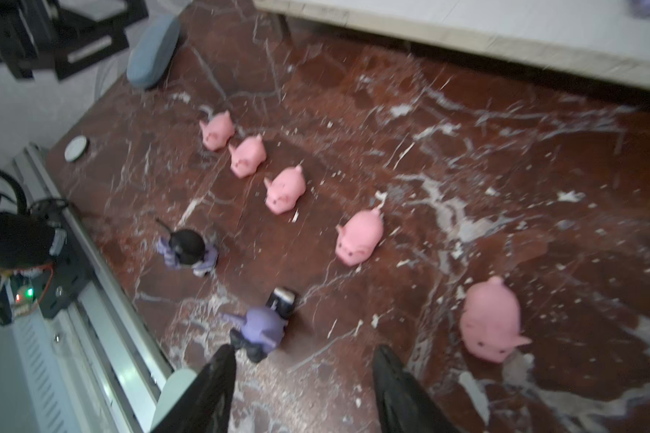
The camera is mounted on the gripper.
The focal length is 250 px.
### To get the figurine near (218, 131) out of the picture by the longest sideways route, do I slide it left or right?
(1) right
(2) left
1

### If horizontal pixel positions are counted from the image's right edge, is the figurine's value smaller or larger than the gripper's?
(1) larger
(2) smaller
1

